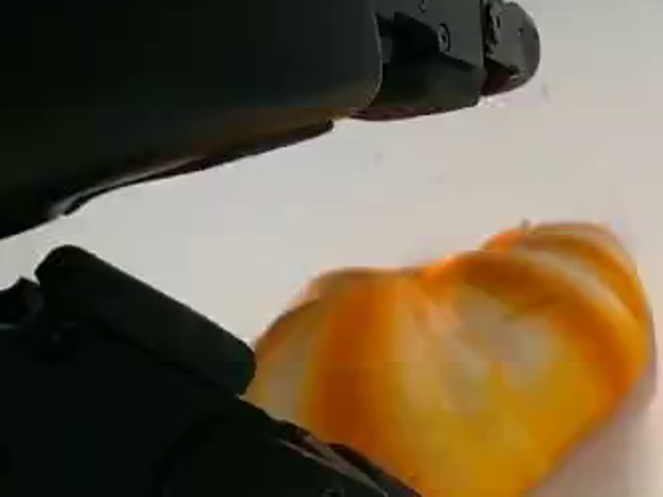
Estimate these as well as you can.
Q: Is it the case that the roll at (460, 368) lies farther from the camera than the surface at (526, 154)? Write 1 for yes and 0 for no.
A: 0
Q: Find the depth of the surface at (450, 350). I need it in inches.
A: About 6.1 in.
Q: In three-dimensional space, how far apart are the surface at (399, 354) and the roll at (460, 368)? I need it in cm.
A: Just about 1.3 cm.
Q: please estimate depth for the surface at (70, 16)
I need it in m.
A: It's roughly 0.062 m from the lens.
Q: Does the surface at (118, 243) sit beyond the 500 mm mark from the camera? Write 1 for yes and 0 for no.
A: 0
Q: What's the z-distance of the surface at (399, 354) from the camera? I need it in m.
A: Its depth is about 0.153 m.
